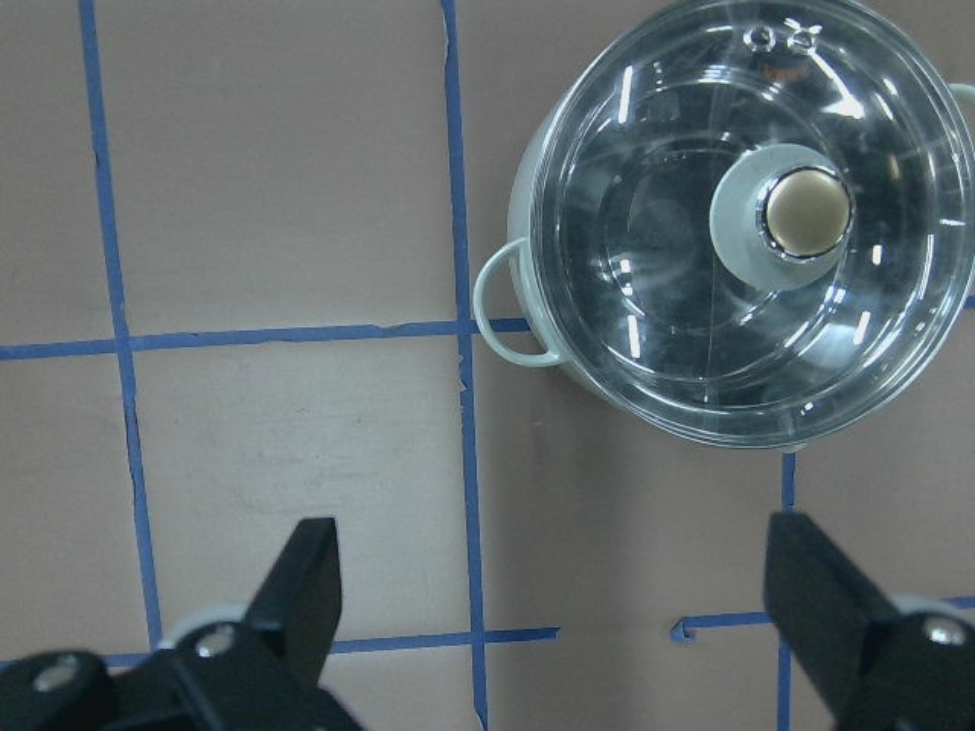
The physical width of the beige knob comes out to 4 centimetres.
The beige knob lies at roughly 32 centimetres from the camera.
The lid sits 33 centimetres from the camera.
